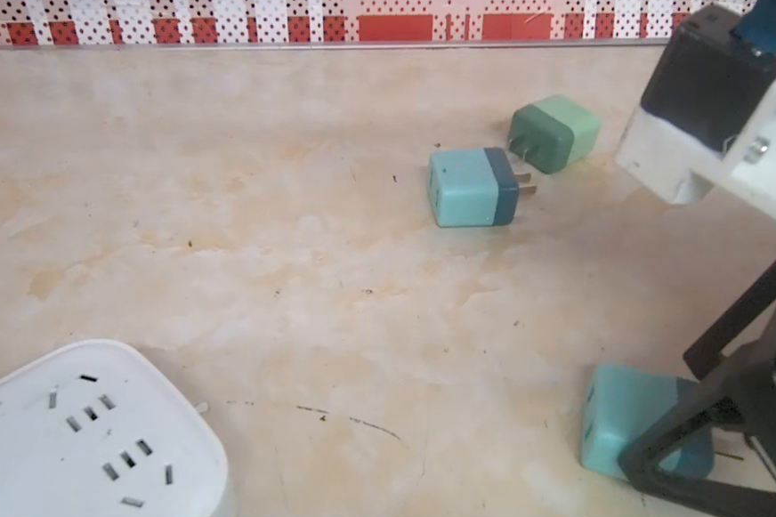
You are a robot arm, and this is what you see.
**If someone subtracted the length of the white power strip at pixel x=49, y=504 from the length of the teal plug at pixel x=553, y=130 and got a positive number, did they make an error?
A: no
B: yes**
B

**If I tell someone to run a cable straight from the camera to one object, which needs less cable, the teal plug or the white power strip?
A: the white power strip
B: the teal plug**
A

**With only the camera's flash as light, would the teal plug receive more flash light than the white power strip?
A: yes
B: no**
B

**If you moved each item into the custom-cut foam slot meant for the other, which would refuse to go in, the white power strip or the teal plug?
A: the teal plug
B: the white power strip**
B

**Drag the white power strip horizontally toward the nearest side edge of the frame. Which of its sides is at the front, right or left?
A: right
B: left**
B

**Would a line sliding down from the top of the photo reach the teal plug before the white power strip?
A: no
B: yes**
B

